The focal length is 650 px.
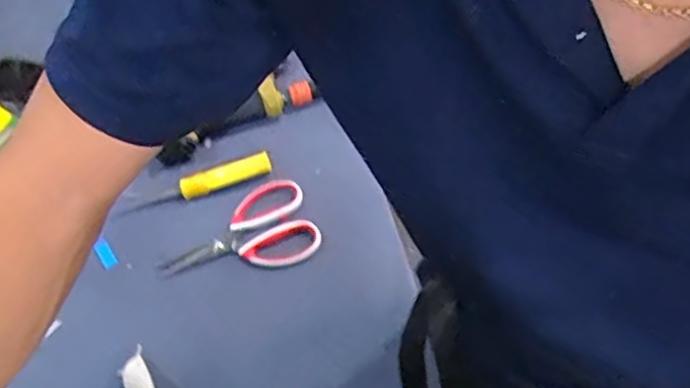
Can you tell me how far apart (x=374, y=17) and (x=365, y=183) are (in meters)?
0.532

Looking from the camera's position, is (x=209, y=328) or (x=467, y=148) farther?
(x=209, y=328)

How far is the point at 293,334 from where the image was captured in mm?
718

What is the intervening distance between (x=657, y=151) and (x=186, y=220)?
59.1cm

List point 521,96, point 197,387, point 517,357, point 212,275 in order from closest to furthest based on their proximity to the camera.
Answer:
point 521,96, point 517,357, point 197,387, point 212,275

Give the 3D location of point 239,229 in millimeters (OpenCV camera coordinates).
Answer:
(-127, 43, 773)

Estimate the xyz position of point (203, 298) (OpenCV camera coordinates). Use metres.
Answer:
(-0.163, 0.121, 0.744)

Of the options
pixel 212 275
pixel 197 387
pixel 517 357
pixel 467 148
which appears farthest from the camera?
pixel 212 275

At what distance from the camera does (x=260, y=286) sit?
75.1 cm

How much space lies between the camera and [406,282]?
0.731 m

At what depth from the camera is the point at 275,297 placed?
743 mm

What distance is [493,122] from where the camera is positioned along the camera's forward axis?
0.287 metres

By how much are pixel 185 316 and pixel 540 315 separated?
0.449 meters

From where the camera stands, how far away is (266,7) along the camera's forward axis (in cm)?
27.5

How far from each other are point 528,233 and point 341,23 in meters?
0.153

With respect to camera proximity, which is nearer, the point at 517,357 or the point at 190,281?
the point at 517,357

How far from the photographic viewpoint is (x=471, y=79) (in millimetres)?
273

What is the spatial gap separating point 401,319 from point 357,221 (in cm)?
13.1

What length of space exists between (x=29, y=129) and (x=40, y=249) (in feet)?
0.194

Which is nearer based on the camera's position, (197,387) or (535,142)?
(535,142)

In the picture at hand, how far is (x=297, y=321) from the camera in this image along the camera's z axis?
28.57 inches

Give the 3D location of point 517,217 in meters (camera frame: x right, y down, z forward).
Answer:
(0.090, 0.012, 0.336)

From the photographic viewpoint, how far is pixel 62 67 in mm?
303
